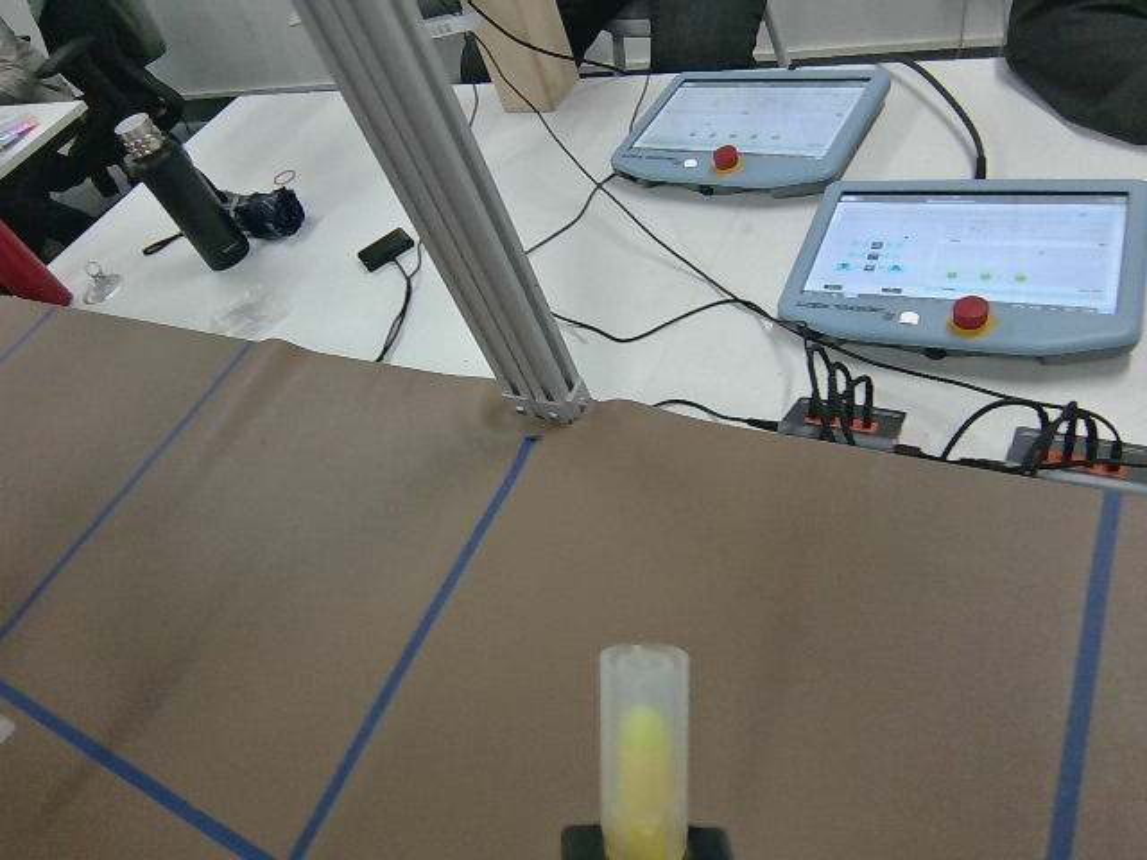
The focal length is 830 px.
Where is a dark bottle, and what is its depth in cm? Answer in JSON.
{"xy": [162, 165], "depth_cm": 112.3}
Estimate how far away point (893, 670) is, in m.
0.479
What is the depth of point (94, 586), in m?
0.734
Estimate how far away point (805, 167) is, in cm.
92.8
